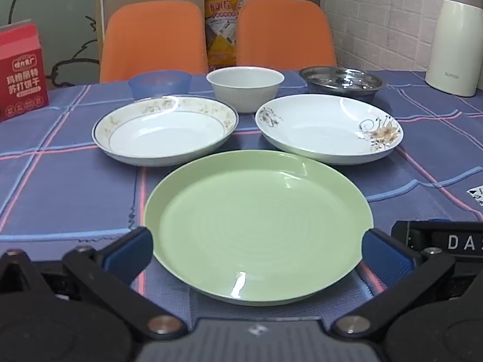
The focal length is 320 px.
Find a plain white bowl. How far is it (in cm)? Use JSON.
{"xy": [246, 78], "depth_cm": 51.5}
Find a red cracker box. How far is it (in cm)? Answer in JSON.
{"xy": [2, 90], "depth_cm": 41.1}
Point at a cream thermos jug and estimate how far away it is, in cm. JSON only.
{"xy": [458, 47], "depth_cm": 57.4}
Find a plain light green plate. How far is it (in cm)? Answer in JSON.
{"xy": [249, 227], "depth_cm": 25.5}
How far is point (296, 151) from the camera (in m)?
0.318
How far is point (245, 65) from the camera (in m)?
1.058
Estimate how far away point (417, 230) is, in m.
0.153
